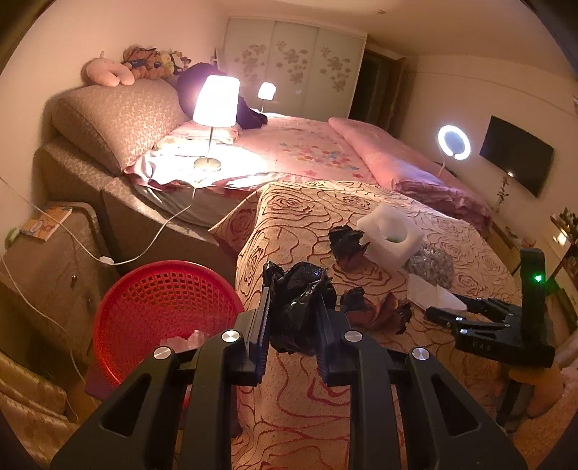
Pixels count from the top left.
| measured distance the lit table lamp at <217, 105> to the point at <316, 337> (inches) | 31.3 |
| the point at <286, 85> to the crumpled black plastic bag at <300, 307> dist (inches) | 149.0 |
| the point at <242, 332> camera distance (inches) | 3.3 |
| viewer distance to the point at <441, 281> (inches) | 10.7 |
